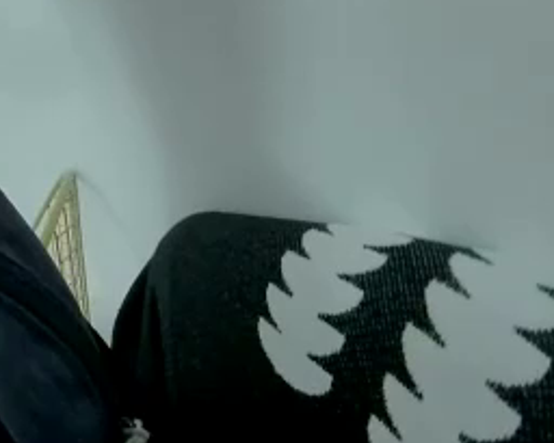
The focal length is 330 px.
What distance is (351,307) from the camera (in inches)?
7.09

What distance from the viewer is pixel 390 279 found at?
0.179 metres

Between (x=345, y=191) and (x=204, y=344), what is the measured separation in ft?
0.462

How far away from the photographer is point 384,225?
22.3cm

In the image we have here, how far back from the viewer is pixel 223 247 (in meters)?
0.257

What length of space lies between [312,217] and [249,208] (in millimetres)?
54

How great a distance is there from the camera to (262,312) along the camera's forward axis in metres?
0.211

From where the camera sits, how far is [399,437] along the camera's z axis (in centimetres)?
14.6

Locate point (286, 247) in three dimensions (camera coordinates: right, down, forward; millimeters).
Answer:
(6, 16, 224)

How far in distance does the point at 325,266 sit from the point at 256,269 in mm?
49

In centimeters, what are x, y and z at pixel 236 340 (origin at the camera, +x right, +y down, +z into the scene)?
(-2.3, 7.8, 21.5)

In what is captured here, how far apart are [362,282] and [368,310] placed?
0.050ft

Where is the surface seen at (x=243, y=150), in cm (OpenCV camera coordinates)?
(-2.3, -5.3, 26.1)

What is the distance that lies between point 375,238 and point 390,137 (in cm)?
5.5

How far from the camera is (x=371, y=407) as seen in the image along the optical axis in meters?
0.159

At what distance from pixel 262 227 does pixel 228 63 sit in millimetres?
116

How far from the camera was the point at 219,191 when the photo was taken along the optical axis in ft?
0.945

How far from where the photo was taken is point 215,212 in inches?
11.84

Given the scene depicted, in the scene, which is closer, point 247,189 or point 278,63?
point 278,63

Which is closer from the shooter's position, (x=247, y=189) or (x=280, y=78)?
(x=280, y=78)
